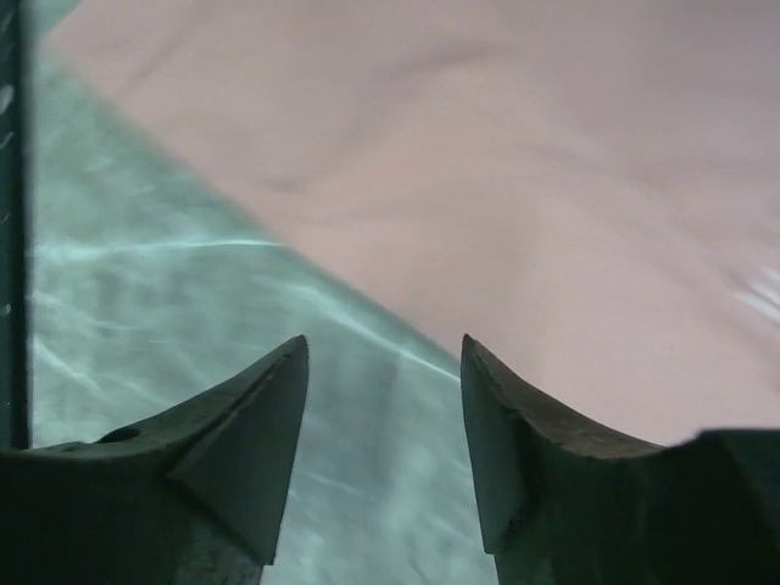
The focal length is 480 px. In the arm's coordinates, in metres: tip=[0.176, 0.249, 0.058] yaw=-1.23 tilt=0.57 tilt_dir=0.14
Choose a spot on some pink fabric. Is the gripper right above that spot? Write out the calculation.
Pink fabric: at (542, 177)
Going straight down, the gripper lands at: (371, 293)
Error right in the image ~ 0.071 m
Error up in the image ~ 0.046 m
Image right, in the arm's axes = (cos(yaw), sin(yaw)) = (cos(-1.23), sin(-1.23)) = (0.334, -0.942)
Image up, in the arm's axes = (-sin(yaw), cos(yaw)) = (0.942, 0.334)
Move = error right * image right + error up * image up = 0.071 * (0.334, -0.942) + 0.046 * (0.942, 0.334) = (0.067, -0.052) m
Goal = tip + move = (0.176, 0.249) + (0.067, -0.052) = (0.243, 0.197) m
Length of the move = sqrt(0.067**2 + (-0.052)**2) = 0.085 m
Lined up (within 0.02 m)? 0.085 >= 0.02, so no
